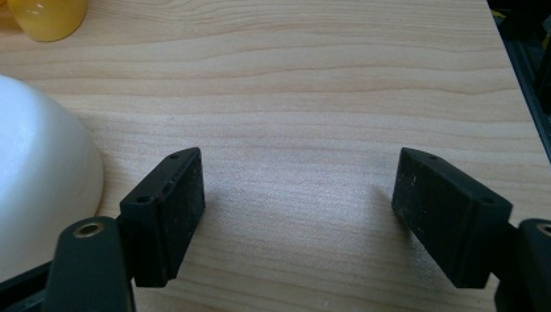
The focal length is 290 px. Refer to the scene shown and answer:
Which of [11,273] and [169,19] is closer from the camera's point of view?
[11,273]

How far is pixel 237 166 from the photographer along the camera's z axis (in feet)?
0.370

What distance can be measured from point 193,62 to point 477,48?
144mm

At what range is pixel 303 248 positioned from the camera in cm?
9.8

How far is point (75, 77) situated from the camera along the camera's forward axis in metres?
0.135

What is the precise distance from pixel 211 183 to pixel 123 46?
0.301 ft

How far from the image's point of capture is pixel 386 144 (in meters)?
0.118

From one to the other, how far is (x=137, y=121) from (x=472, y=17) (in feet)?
0.596

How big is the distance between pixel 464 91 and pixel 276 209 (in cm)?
10.4

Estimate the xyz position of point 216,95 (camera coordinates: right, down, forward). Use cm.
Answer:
(-2.6, -2.7, 12.9)

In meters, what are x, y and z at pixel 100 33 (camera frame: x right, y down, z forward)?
(-0.092, -0.064, 0.149)

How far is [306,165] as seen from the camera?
0.372 feet

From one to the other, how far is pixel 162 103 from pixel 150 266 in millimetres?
83

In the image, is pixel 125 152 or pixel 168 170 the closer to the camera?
pixel 168 170

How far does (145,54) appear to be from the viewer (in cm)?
14.2

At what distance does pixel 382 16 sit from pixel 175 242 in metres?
0.155

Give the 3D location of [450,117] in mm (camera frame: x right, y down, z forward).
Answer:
(76, -17, 124)

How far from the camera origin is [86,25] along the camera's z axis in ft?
0.499

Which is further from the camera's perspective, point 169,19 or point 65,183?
point 169,19

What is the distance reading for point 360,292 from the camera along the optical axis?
9.2cm

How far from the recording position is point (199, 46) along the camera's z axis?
0.473 feet

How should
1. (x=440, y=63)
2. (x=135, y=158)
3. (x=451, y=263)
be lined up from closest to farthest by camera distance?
(x=451, y=263) < (x=135, y=158) < (x=440, y=63)

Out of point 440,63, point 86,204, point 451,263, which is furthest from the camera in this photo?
point 440,63
